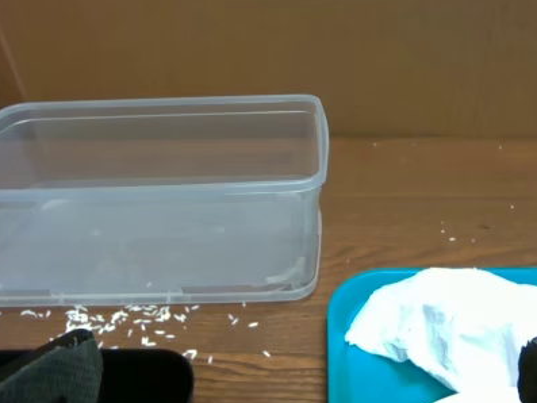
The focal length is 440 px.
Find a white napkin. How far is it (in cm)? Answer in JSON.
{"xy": [453, 319], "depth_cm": 26.4}
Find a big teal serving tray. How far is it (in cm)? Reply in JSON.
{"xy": [382, 388], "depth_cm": 26.8}
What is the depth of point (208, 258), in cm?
32.7
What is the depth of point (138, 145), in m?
0.46
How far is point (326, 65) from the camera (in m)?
0.57
